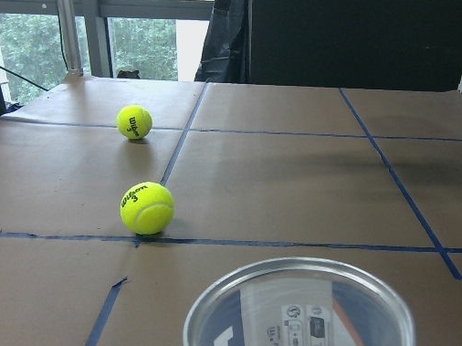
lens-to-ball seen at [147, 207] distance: 53.0 centimeters
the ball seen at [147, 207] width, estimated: 6.5 centimeters
